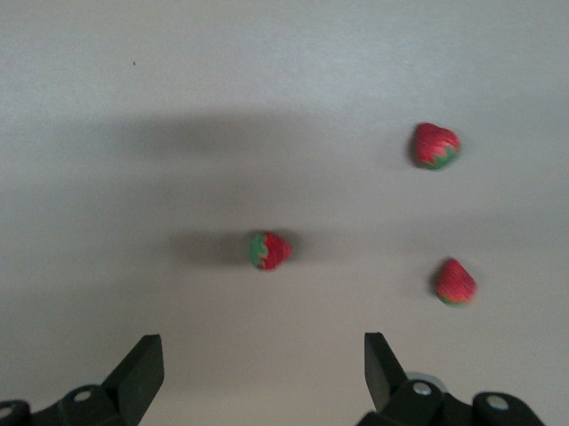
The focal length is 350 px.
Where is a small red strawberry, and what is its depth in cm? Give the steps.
Position in the image: (437, 145)
Edges: (436, 126), (436, 169)
Apparent size = 169 - 126 = 43 px
True size ≈ 3.2 cm
Depth = focal length · true size / apparent size = 350 · 3.2 / 43 = 26.0 cm
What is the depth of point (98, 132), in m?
0.268
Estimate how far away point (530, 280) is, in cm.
30.7
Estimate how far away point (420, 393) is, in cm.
10.1
